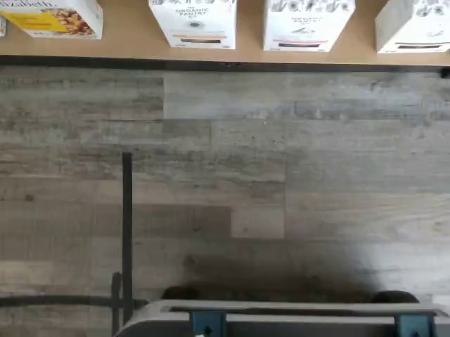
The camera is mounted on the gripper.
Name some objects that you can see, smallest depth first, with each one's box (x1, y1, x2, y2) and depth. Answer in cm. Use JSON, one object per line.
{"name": "white box", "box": [375, 0, 450, 53], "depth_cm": 63.7}
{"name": "white box", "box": [264, 0, 355, 52], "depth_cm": 64.3}
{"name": "white box", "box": [149, 0, 237, 49], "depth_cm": 66.5}
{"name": "white box", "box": [0, 0, 103, 39], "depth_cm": 69.4}

